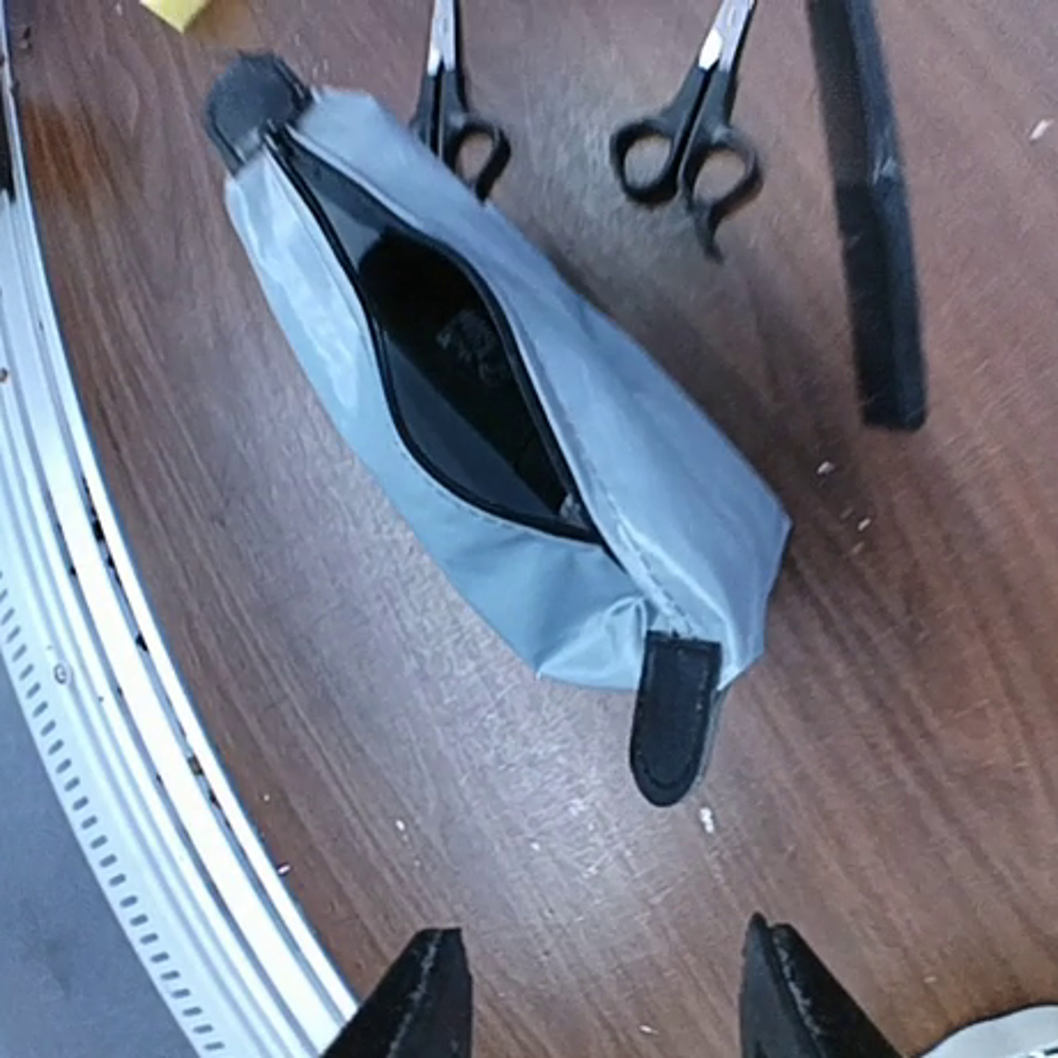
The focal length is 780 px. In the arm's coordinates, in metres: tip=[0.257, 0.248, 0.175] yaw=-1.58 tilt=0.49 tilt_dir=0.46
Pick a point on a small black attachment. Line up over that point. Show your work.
Small black attachment: at (679, 700)
Where the gripper would land: (682, 805)
Offset right in the image ≈ 0.001 m
Offset up in the image ≈ 0.024 m
Image right, in the arm's axes = (cos(yaw), sin(yaw)) = (cos(-1.58), sin(-1.58)) = (-0.009, -1.000)
Image up, in the arm's axes = (-sin(yaw), cos(yaw)) = (1.000, -0.009)
Move = offset right * image right + offset up * image up = 0.001 * (-0.009, -1.000) + 0.024 * (1.000, -0.009) = (0.024, -0.001) m
Target = tip + move = (0.257, 0.248) + (0.024, -0.001) = (0.281, 0.247) m
Distance to move = sqrt(0.024^2 + (-0.001)^2) = 0.024 m
Lined up before the move (within 0.02 m)? 0.024 >= 0.02, so no
